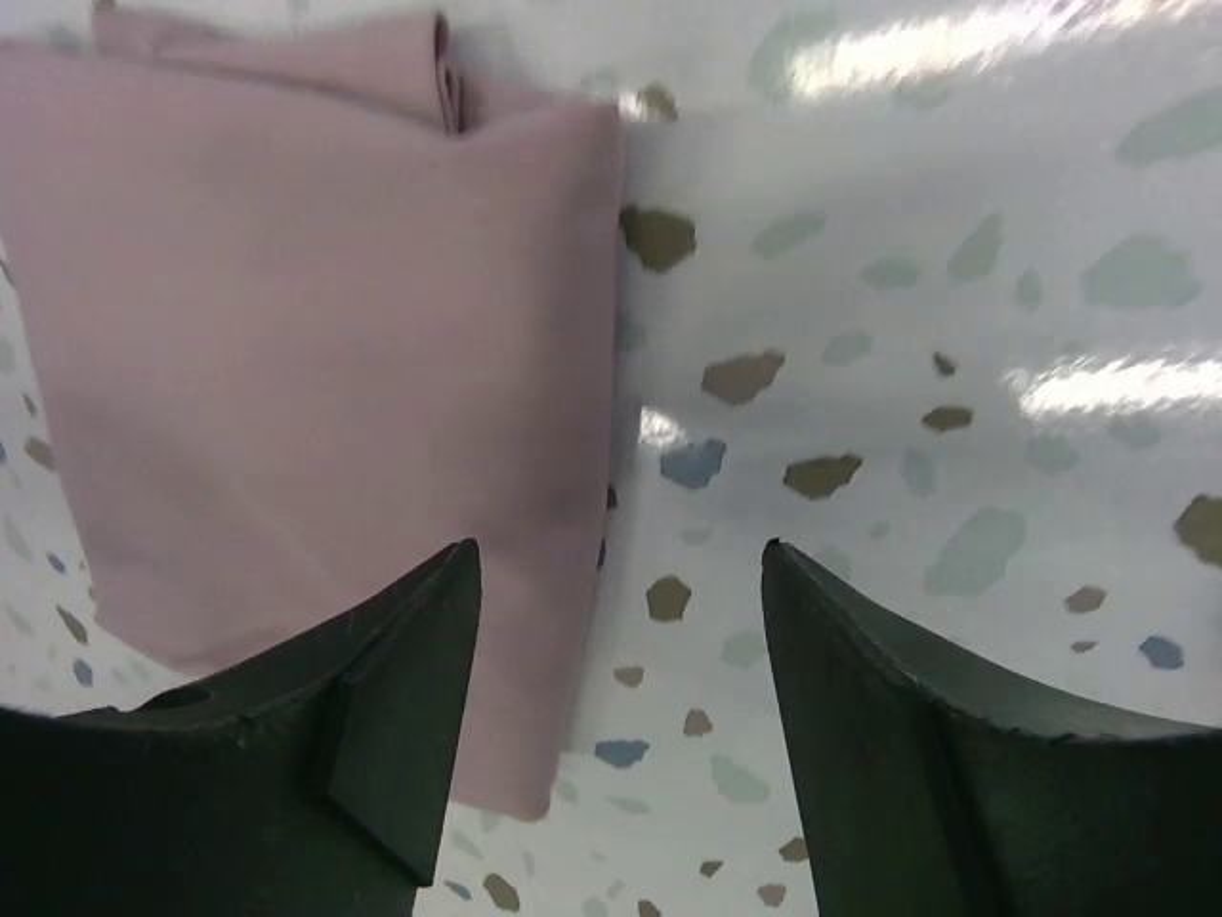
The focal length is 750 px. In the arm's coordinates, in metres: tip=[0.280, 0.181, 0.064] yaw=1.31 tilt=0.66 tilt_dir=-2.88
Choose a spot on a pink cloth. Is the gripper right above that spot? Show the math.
Pink cloth: pixel (316, 262)
Spot straight below the gripper: (692, 480)
Error right in the picture ~ -0.092 m
Error up in the picture ~ 0.055 m
Picture right, in the arm's axes = (cos(yaw), sin(yaw)) = (cos(1.31), sin(1.31)) = (0.258, 0.966)
Picture up, in the arm's axes = (-sin(yaw), cos(yaw)) = (-0.966, 0.258)
Move = error right * picture right + error up * picture up = -0.092 * (0.258, 0.966) + 0.055 * (-0.966, 0.258) = (-0.077, -0.075) m
New position = tip + move = (0.280, 0.181) + (-0.077, -0.075) = (0.203, 0.106) m
Distance to move = sqrt((-0.077)**2 + (-0.075)**2) = 0.107 m
Lined up (within 0.02 m)? 0.107 >= 0.02, so no
